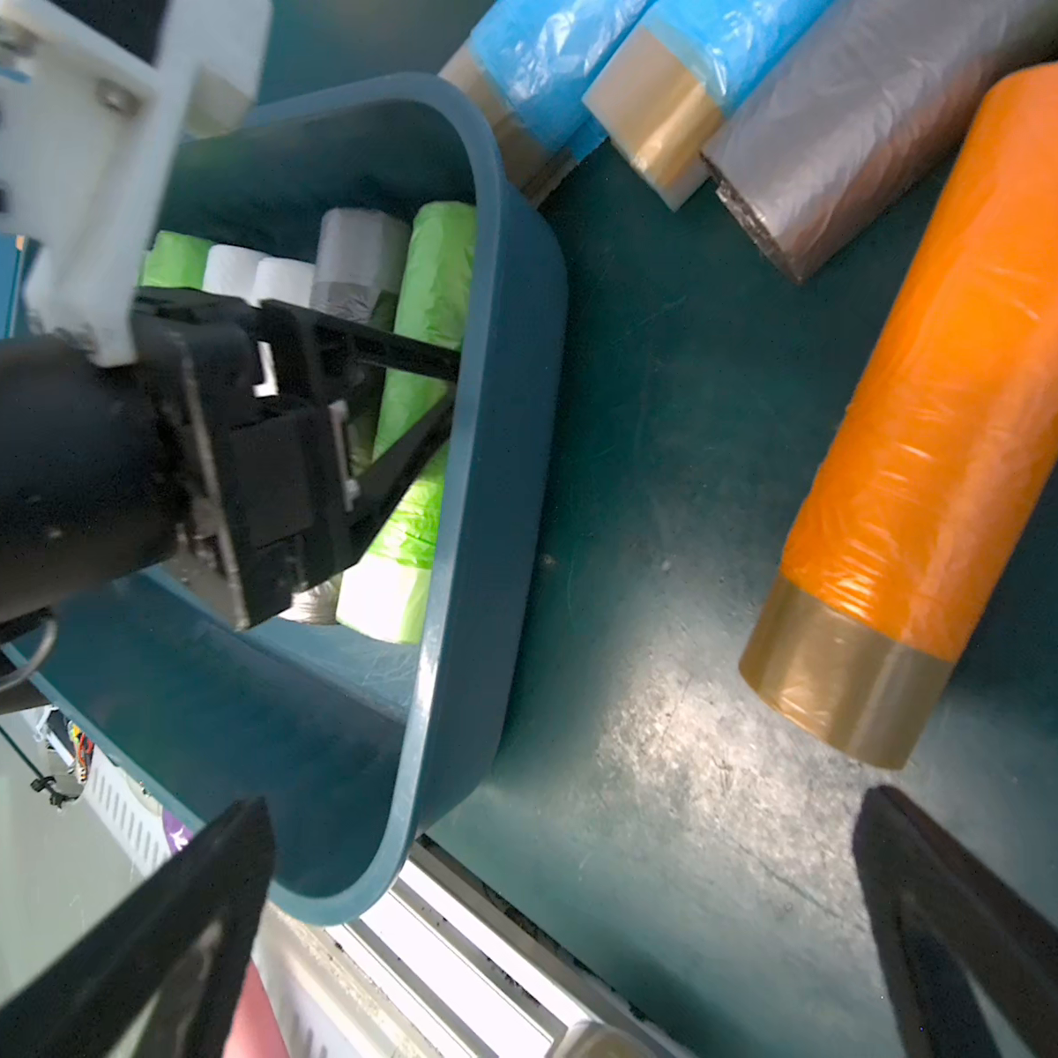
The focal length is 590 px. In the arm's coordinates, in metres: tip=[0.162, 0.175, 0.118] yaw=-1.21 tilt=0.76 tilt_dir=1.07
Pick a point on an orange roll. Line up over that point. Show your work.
Orange roll: pixel (976, 384)
Spot straight below the gripper: (740, 706)
Gap right in the picture ≈ 0.062 m
Gap up in the picture ≈ 0.078 m
Picture right, in the arm's axes = (cos(yaw), sin(yaw)) = (cos(-1.21), sin(-1.21)) = (0.353, -0.936)
Picture up, in the arm's axes = (-sin(yaw), cos(yaw)) = (0.936, 0.353)
Move = gap right · picture right + gap up · picture up = 0.062 · (0.353, -0.936) + 0.078 · (0.936, 0.353) = (0.095, -0.030) m
Target = tip + move = (0.162, 0.175) + (0.095, -0.030) = (0.257, 0.145) m
Distance to move = √(0.095² + (-0.030)²) = 0.100 m
Lined up to begin with (within 0.02 m)? 0.100 ≥ 0.02, so no
